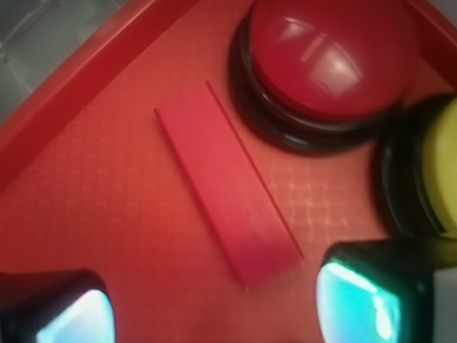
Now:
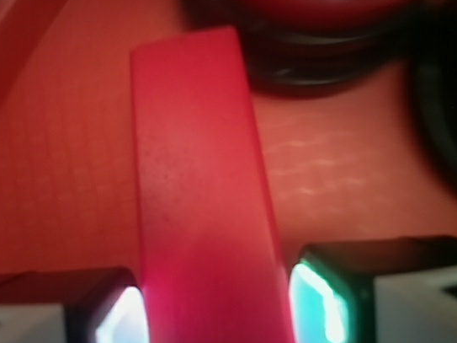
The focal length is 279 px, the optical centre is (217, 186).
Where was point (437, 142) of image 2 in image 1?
[389, 204]
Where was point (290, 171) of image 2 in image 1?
[283, 206]
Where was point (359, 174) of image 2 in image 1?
[332, 217]
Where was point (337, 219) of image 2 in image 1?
[311, 247]
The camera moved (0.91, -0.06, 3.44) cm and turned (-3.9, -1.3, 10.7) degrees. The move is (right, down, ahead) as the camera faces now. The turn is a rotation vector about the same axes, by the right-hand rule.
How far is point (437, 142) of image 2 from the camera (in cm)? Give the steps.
In image 1: (389, 204)
Lens distortion: too large to triangulate
Depth by eye ~ 7.9 cm
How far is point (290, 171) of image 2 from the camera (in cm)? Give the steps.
In image 1: (283, 206)
Lens distortion: small
Without the rotation = (283, 206) rotated by (3.9, 1.3, -10.7) degrees = (290, 174)
Parallax in y = 174 - 171 = 3 px, too small to triangulate
Depth by eye ~ 9.1 cm
